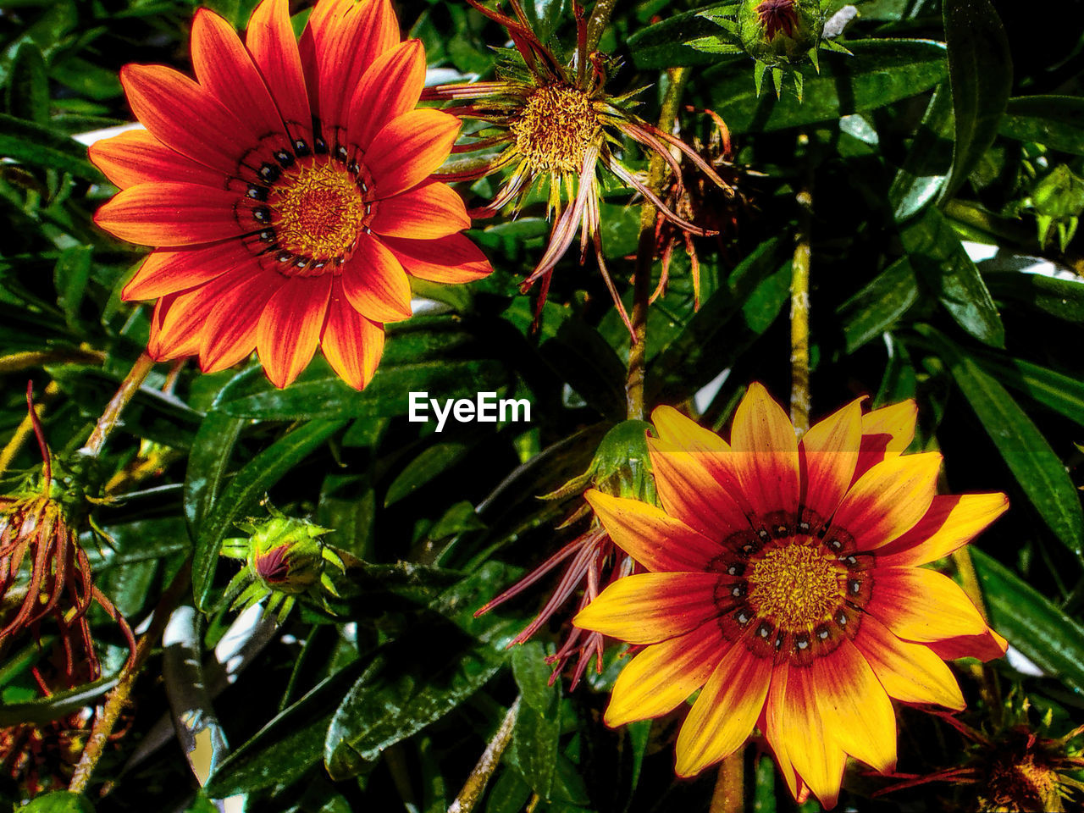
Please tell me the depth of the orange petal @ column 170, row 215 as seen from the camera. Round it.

Along the camera's viewing axis, the orange petal @ column 170, row 215 is 0.23 m out.

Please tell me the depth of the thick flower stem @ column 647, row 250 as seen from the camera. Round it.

Along the camera's viewing axis, the thick flower stem @ column 647, row 250 is 0.24 m out.

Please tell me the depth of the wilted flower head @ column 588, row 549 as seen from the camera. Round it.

Along the camera's viewing axis, the wilted flower head @ column 588, row 549 is 0.22 m out.

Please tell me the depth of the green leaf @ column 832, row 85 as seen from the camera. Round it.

Along the camera's viewing axis, the green leaf @ column 832, row 85 is 0.25 m out.

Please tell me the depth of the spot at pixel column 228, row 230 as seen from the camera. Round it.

Along the camera's viewing axis, the spot at pixel column 228, row 230 is 0.24 m out.

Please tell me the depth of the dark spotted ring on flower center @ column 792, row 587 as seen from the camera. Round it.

Along the camera's viewing axis, the dark spotted ring on flower center @ column 792, row 587 is 0.23 m out.

